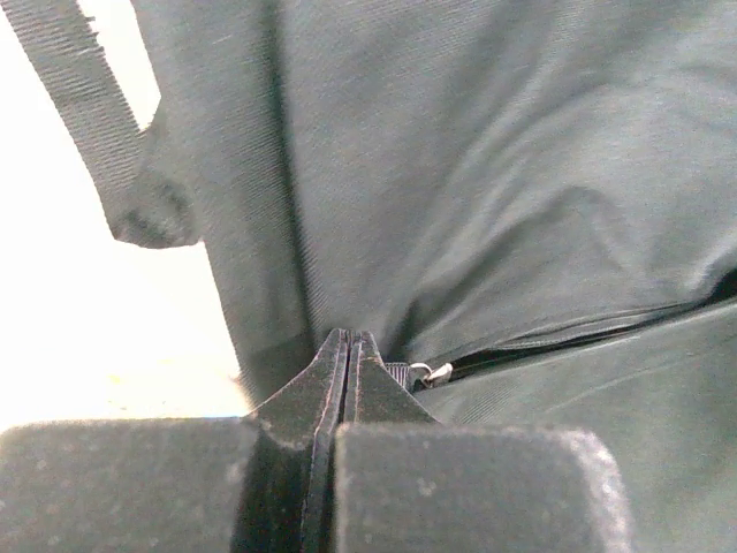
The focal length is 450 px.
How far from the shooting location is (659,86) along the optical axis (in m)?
0.163

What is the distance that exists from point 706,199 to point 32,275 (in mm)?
262

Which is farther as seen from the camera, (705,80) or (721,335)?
(721,335)

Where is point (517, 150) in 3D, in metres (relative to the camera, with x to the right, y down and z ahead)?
(0.052, -0.047, 0.160)

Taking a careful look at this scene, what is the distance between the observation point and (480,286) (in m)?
0.176

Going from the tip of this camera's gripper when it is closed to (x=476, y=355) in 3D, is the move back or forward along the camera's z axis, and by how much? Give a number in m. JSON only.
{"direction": "forward", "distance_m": 0.038}

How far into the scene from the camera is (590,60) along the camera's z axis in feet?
0.501

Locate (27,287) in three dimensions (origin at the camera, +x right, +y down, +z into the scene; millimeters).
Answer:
(-129, 2, 167)

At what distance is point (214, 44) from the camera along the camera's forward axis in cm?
11.0

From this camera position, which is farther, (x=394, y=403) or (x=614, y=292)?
(x=614, y=292)

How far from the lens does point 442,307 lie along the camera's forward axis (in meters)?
0.176

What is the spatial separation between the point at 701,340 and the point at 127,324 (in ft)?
0.843

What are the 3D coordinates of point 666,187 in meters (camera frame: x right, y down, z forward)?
(0.116, -0.037, 0.176)

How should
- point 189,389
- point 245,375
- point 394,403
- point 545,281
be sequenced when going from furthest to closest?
point 189,389, point 545,281, point 245,375, point 394,403

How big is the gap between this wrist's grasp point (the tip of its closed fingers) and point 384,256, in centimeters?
3.0

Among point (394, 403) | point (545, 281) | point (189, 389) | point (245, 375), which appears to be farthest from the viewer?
point (189, 389)

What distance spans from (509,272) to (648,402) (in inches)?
4.35

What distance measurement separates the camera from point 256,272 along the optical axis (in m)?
0.139

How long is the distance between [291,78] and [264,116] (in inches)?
0.50

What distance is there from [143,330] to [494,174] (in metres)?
0.156

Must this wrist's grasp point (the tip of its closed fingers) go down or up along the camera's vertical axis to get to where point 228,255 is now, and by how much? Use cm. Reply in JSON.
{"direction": "up", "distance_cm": 2.7}

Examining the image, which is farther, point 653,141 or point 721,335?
point 721,335

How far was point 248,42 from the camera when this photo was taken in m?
0.113

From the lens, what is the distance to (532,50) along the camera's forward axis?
14.5 cm

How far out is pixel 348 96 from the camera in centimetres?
12.8

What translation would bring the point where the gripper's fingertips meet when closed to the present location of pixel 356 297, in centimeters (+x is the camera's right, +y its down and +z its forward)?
(0.1, -1.3, 0.6)

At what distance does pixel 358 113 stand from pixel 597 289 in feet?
0.391
